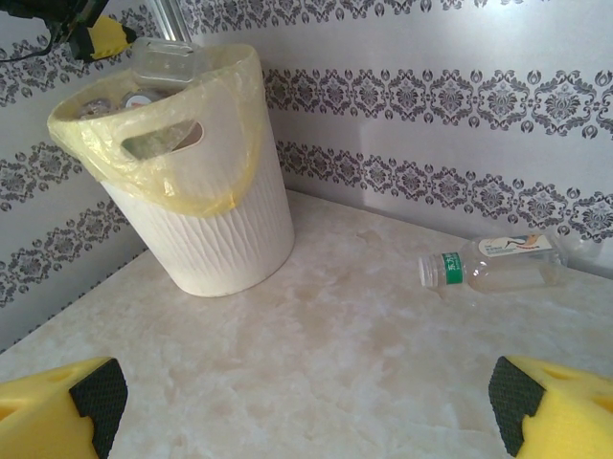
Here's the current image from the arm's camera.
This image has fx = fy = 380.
(1) depth of the bin at (230, 229)
Use inches. Leave out the unit.
Solution: 19.6
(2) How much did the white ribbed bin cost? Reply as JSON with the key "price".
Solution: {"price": "can't tell from the photo"}
(3) depth of point (54, 198)
Use inches. Leave out the unit.
Solution: 24.9
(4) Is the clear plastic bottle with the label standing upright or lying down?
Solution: Lying on its side
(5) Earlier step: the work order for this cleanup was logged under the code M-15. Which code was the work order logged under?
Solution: The work order was logged under the code M-15.
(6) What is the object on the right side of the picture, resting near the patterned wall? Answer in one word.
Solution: Bottle
(7) What's the range from the camera to point (524, 166)? Use inches. Leave out the unit.
Solution: 18.0
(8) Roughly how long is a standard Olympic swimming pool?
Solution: A standard Olympic swimming pool is 50 metres long.
